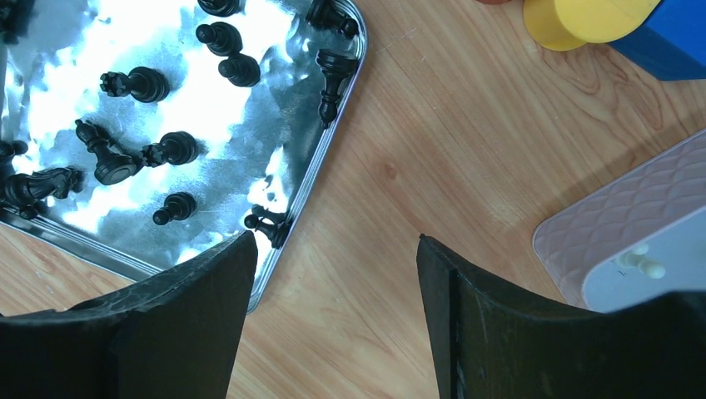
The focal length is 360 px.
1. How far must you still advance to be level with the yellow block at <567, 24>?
5.8cm
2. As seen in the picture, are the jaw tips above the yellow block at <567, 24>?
no
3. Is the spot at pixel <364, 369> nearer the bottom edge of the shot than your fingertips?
yes
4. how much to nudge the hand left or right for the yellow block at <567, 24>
right: 9.0cm
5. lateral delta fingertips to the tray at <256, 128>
left: 4.3cm
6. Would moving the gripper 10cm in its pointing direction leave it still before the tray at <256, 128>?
no
